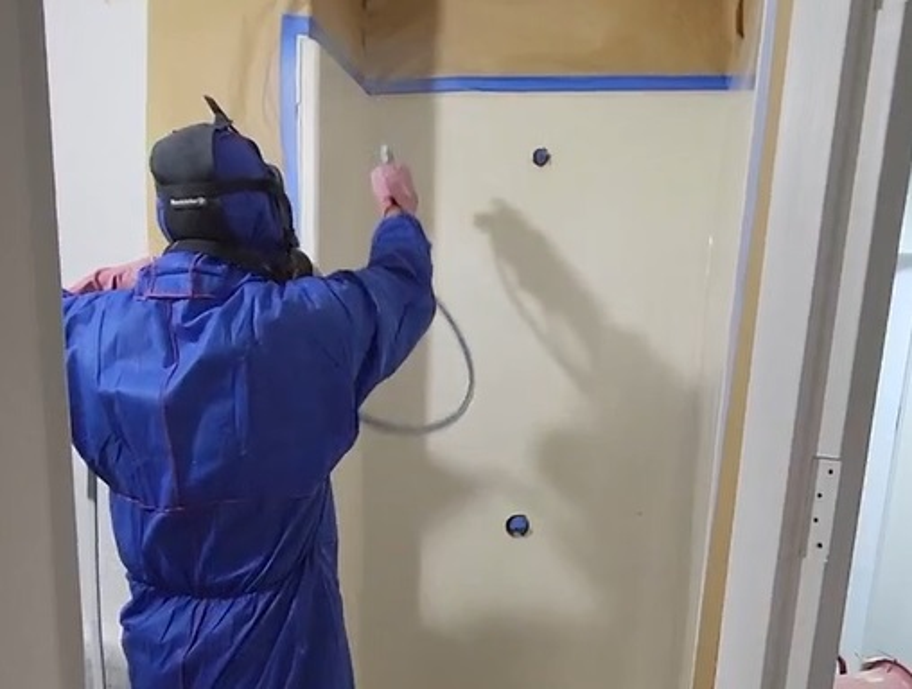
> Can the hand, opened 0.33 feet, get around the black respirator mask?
No
